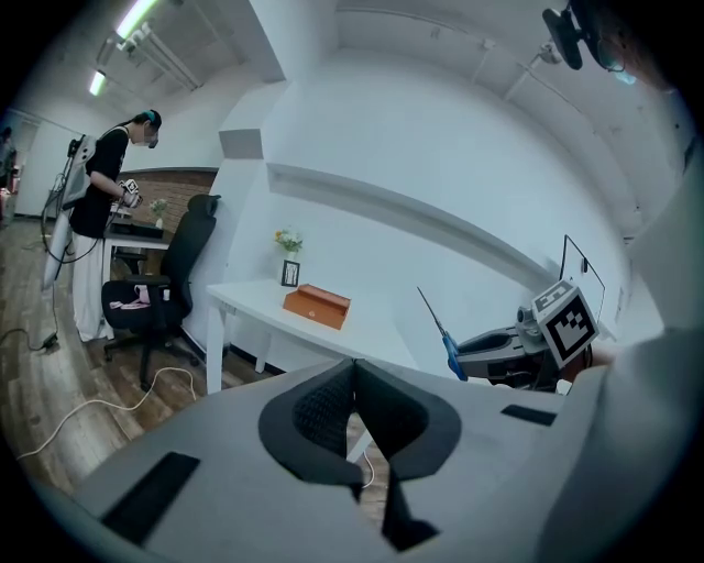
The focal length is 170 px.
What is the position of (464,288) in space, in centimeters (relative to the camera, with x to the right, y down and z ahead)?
(91.1, 6.4, 120.7)

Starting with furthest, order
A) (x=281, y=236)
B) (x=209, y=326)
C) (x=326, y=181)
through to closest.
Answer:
(x=326, y=181)
(x=281, y=236)
(x=209, y=326)

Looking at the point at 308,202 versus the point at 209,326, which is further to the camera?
the point at 308,202

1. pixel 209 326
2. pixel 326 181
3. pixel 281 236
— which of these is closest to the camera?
pixel 209 326

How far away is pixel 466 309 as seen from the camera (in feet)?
3.98

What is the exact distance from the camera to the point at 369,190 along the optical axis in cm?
113.0

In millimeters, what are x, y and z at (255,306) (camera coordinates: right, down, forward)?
(-386, 101, 601)

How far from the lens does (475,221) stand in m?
0.99

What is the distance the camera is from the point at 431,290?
1218mm

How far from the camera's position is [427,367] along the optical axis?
4.067 feet

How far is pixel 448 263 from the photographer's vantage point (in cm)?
120.6

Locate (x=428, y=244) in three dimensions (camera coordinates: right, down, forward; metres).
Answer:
(0.584, -0.282, 1.208)

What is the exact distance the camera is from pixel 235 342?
4.406 feet

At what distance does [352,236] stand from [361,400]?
1.21 metres

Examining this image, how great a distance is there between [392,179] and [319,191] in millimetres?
576

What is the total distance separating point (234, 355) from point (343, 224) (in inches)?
62.73

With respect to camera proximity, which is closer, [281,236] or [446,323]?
[281,236]

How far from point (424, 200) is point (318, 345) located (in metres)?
1.08

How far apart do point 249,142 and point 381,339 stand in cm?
159.7

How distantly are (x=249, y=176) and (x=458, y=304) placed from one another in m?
1.93

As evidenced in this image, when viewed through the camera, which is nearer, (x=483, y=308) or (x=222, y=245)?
(x=222, y=245)

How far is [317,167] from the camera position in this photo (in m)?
1.03

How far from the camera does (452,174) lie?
977 mm
